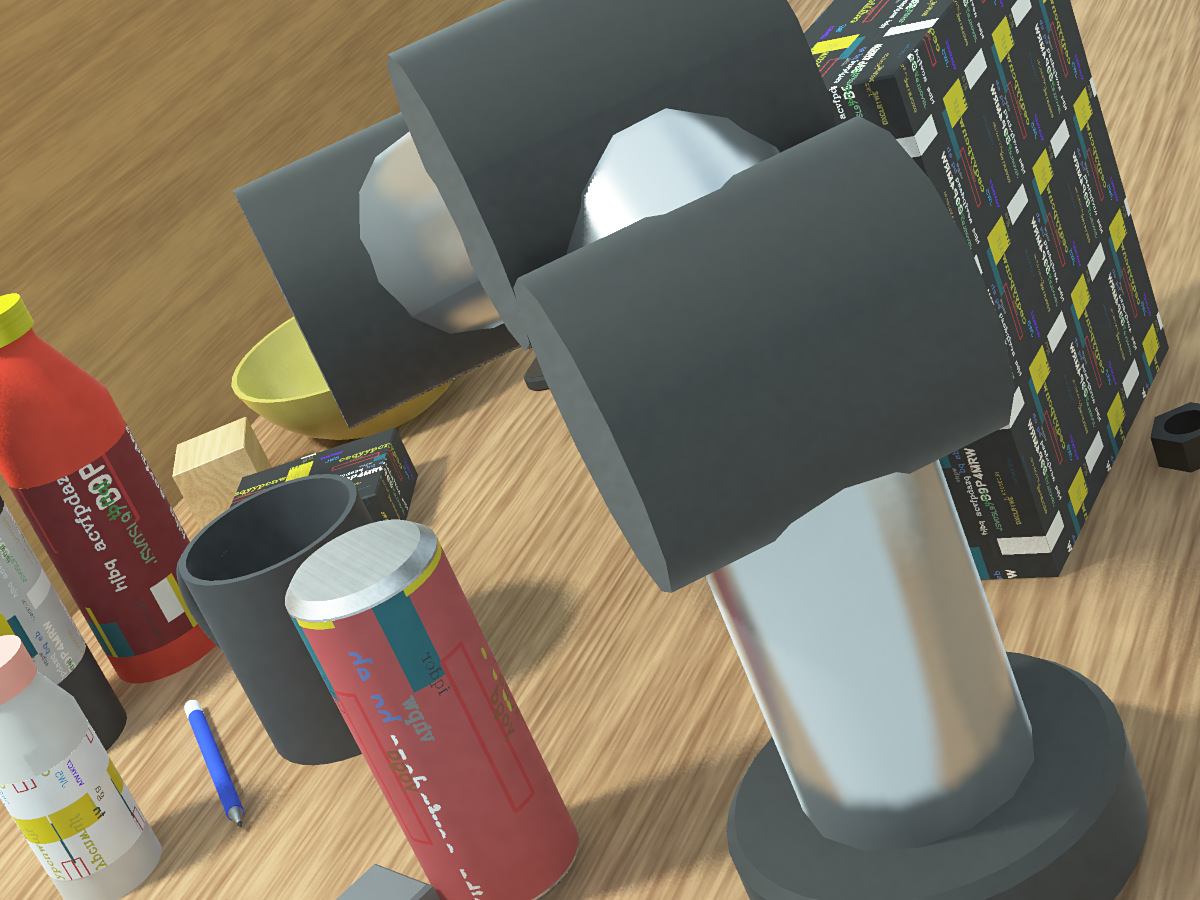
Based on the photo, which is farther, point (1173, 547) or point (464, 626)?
point (1173, 547)

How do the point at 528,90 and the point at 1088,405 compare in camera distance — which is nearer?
the point at 528,90

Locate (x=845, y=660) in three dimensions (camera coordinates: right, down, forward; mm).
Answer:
(67, 58, 574)

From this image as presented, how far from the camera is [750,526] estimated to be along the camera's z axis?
0.543 m

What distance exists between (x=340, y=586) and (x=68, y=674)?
28.8 centimetres

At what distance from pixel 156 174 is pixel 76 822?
0.844 metres

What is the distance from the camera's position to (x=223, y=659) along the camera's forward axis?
948mm

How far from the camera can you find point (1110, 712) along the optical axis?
62.6 cm

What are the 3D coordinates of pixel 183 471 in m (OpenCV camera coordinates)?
(-0.210, 0.011, 1.055)

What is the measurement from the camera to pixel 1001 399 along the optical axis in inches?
21.67

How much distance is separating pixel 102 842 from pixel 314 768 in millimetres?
88

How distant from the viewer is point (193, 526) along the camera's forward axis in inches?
43.01

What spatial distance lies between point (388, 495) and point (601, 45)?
443mm

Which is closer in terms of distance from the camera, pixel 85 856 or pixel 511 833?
pixel 511 833

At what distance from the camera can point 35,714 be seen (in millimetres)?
777

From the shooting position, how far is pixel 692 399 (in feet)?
1.714

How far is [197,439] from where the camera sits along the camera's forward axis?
3.562 ft
